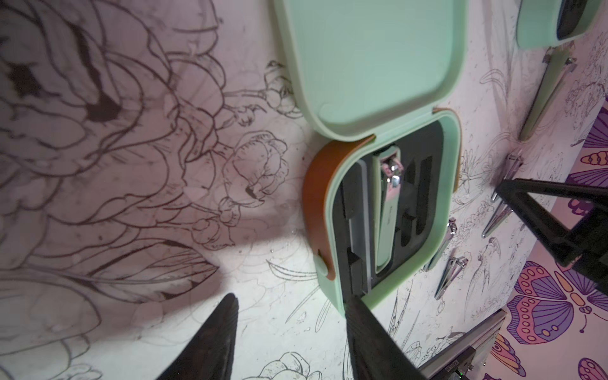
From the camera's view, if the gripper moved a little rightward, would the space between it and the green-handled nail clipper seen at (x=389, y=210) get larger or smaller? Answer: smaller
From the camera's view, to which side is the gripper displaced from the green-handled nail clipper seen at (x=389, y=210), right or left? Answer: left
